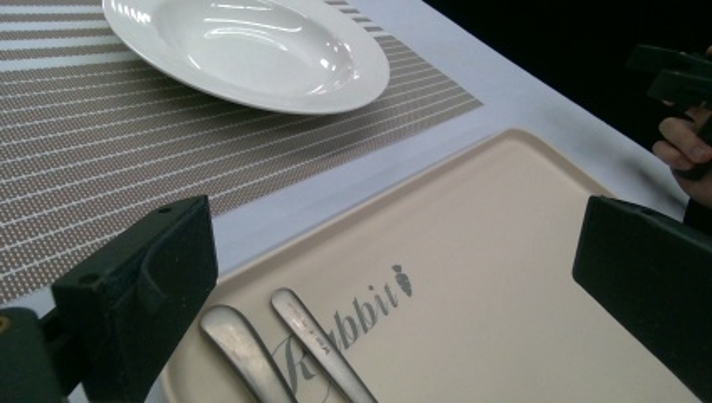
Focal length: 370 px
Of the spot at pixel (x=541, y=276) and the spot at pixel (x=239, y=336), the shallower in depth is the spot at pixel (x=239, y=336).
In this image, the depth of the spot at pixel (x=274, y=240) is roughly eight inches.
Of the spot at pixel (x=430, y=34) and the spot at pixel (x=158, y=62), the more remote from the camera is the spot at pixel (x=430, y=34).
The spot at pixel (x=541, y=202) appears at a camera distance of twelve inches.
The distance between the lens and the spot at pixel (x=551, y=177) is fourteen inches.
